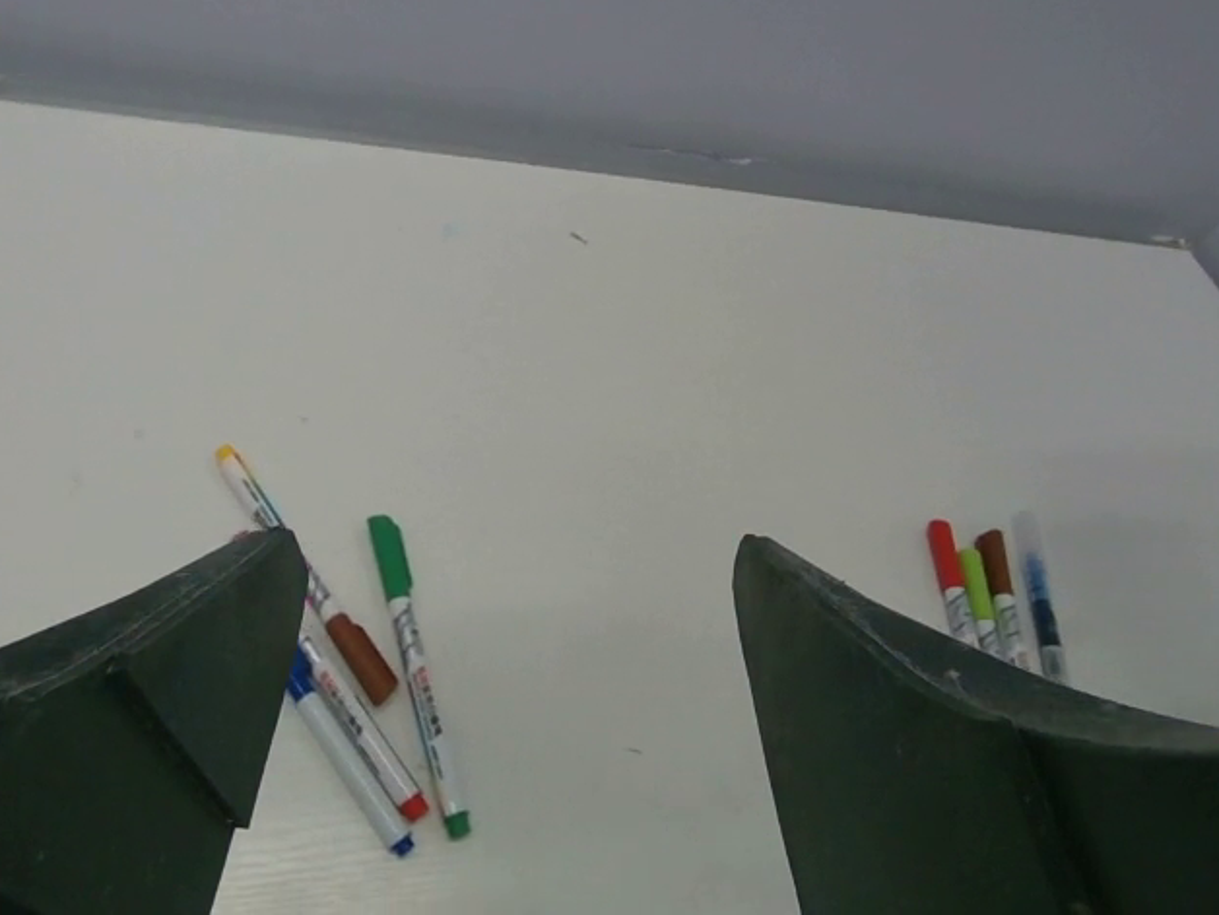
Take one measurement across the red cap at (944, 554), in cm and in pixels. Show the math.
True span ≈ 3.8 cm
Edges: (937, 519), (952, 587)
Span in the image = sqrt((952 - 937)^2 + (587 - 519)^2) = 70 px
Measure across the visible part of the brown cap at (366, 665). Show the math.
True span ≈ 4.0 cm
Edges: (334, 618), (388, 697)
Span in the image = sqrt((388 - 334)^2 + (697 - 618)^2) = 96 px
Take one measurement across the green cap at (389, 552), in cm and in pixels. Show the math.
True span ≈ 3.8 cm
Edges: (381, 516), (400, 597)
Span in the image = sqrt((400 - 381)^2 + (597 - 516)^2) = 83 px
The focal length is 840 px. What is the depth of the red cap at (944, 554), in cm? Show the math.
Depth = focal length * true span / span in the image = 840 * 3.8 / 70 = 45.6 cm
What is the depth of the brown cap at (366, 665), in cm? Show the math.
Depth = focal length * true span / span in the image = 840 * 4.0 / 96 = 35.0 cm
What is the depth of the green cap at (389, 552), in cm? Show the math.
Depth = focal length * true span / span in the image = 840 * 3.8 / 83 = 38.5 cm
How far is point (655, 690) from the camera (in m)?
0.377
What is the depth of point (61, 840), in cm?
7.7
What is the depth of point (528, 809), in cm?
33.5
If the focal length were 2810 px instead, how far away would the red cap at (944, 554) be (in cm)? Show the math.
Depth = focal length * true span / span in the image = 2810 * 3.8 / 70 = 152.5 cm
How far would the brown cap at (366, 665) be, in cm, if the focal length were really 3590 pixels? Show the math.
Depth = focal length * true span / span in the image = 3590 * 4.0 / 96 = 149.6 cm
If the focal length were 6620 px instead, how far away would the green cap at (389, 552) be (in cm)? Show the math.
Depth = focal length * true span / span in the image = 6620 * 3.8 / 83 = 303.1 cm
